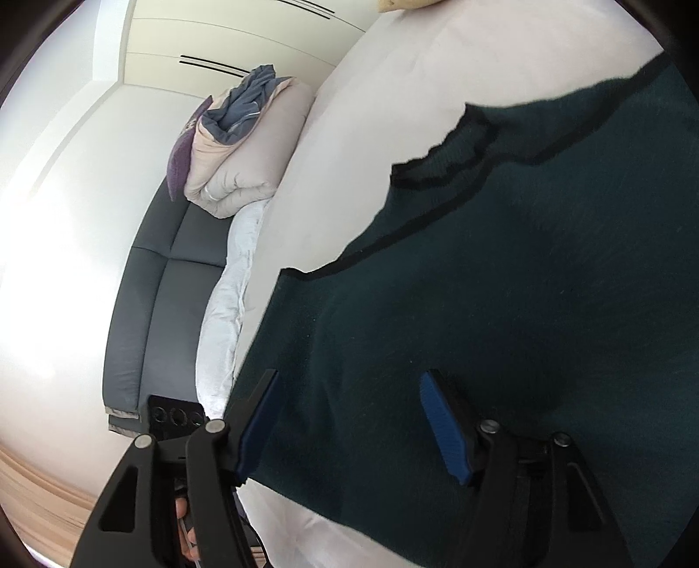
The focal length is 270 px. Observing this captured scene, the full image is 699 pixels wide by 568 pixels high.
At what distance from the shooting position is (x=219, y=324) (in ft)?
3.097

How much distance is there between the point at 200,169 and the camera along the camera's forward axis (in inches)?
35.71

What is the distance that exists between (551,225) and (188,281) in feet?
4.719

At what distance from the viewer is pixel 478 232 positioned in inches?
5.28

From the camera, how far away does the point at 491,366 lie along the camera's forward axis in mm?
109

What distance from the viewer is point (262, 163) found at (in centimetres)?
89.8

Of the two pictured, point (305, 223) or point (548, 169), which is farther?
point (305, 223)

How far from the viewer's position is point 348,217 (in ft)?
1.086

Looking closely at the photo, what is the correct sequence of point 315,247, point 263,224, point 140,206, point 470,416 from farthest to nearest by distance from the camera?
point 140,206 → point 263,224 → point 315,247 → point 470,416

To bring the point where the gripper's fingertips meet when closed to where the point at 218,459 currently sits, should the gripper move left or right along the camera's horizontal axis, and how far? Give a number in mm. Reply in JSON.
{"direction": "left", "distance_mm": 38}

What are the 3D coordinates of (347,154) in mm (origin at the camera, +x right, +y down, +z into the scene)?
(-3, -235, 395)

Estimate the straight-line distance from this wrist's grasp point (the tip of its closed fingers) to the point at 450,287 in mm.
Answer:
70

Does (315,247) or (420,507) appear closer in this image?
(420,507)

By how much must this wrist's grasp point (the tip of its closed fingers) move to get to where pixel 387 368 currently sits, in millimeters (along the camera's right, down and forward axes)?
(22, 5, 28)

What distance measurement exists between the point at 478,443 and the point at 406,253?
0.457 feet

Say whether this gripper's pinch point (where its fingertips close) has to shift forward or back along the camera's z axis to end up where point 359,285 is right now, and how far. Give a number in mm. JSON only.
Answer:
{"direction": "forward", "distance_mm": 85}

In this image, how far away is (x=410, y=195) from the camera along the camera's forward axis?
0.198 metres

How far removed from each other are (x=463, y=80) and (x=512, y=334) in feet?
0.826

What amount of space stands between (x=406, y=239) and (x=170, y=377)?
1335 mm

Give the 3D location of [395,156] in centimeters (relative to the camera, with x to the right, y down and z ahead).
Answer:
(5.1, -15.8, 26.7)

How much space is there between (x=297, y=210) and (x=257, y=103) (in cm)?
70.2

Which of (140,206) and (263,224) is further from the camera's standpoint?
(140,206)

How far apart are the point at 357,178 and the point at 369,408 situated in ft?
0.969

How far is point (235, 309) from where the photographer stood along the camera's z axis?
3.102ft

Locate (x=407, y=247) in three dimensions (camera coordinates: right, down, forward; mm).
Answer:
(40, -36, 184)

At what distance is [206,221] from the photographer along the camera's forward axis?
128.4 cm

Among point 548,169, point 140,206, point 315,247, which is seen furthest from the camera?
point 140,206
